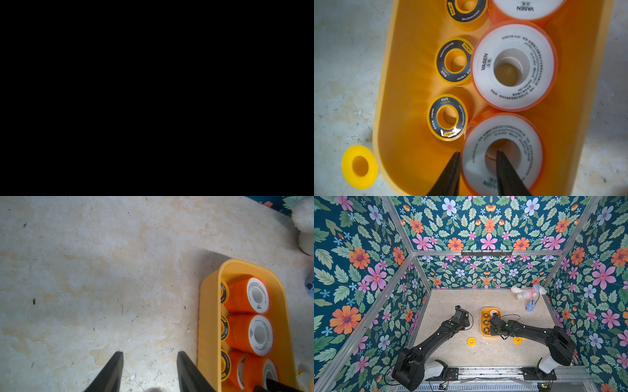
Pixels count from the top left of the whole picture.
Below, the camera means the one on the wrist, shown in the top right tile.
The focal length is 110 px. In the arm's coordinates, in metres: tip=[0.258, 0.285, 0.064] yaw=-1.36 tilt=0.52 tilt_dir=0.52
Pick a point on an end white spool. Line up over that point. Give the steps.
End white spool: pixel (501, 129)
Going straight down, the gripper lands at: (475, 158)
Error right in the picture ~ 0.021 m
Error up in the picture ~ 0.025 m
Picture right, in the arm's axes = (cos(yaw), sin(yaw)) = (cos(-1.36), sin(-1.36)) = (0.209, -0.978)
Picture up, in the arm's axes = (-sin(yaw), cos(yaw)) = (0.978, 0.209)
Move = error right * picture right + error up * picture up = 0.021 * (0.209, -0.978) + 0.025 * (0.978, 0.209) = (0.029, -0.015) m
New position = tip + move = (0.258, 0.285) + (0.029, -0.015) = (0.287, 0.270) m
Length of the move = sqrt(0.029**2 + (-0.015)**2) = 0.033 m
Already lined up (within 0.02 m)? 0.033 >= 0.02, so no
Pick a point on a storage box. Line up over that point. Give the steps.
Storage box: pixel (395, 85)
Going straight down, the gripper lands at: (475, 158)
Error right in the picture ~ -0.075 m
Error up in the picture ~ 0.059 m
Picture right, in the arm's axes = (cos(yaw), sin(yaw)) = (cos(-1.36), sin(-1.36)) = (0.209, -0.978)
Picture up, in the arm's axes = (-sin(yaw), cos(yaw)) = (0.978, 0.209)
Move = error right * picture right + error up * picture up = -0.075 * (0.209, -0.978) + 0.059 * (0.978, 0.209) = (0.042, 0.086) m
New position = tip + move = (0.258, 0.285) + (0.042, 0.086) = (0.300, 0.371) m
Length of the move = sqrt(0.042**2 + 0.086**2) = 0.096 m
Already lined up (within 0.02 m)? 0.096 >= 0.02, so no
